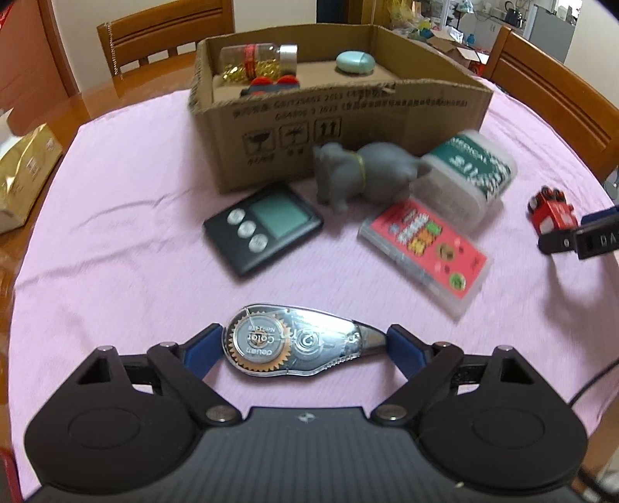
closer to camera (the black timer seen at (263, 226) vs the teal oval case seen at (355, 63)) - the black timer
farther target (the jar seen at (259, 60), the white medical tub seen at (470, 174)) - the jar
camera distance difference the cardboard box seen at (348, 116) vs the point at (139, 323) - 2.7cm
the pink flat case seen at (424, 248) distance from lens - 17.7cm
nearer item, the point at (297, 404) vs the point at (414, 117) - the point at (297, 404)
